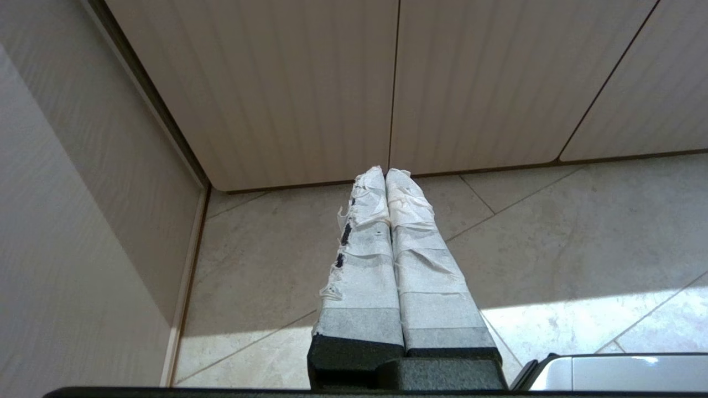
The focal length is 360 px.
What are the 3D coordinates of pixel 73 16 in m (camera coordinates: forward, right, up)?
(0.489, -0.383, 0.255)

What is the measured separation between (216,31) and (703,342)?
1.023 meters

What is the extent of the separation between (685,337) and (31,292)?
1041 mm

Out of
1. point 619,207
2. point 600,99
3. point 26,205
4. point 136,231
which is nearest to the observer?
point 26,205

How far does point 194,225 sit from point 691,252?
43.74 inches

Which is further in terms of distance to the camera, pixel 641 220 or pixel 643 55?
pixel 641 220

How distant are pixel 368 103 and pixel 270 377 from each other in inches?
21.57

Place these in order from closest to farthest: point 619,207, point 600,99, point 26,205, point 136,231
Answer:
point 26,205 → point 136,231 → point 600,99 → point 619,207

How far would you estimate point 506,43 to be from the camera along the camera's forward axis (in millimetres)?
602

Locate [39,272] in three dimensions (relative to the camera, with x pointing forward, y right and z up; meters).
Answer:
(0.402, -0.354, -0.080)

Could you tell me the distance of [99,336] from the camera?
1.609 feet

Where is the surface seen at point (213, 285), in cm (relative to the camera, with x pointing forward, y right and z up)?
(77.2, -30.1, -17.9)

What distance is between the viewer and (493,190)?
899mm

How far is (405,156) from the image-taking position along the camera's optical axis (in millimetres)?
821

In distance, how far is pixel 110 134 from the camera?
54.7 cm

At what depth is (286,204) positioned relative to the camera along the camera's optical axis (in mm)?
892

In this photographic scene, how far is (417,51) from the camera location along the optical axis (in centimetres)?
60.0

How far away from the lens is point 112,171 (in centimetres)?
54.6

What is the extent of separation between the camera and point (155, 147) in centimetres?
68.2

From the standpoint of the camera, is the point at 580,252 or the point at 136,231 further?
the point at 580,252

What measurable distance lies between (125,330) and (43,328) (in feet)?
0.517

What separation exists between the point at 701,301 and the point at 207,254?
1.044 m
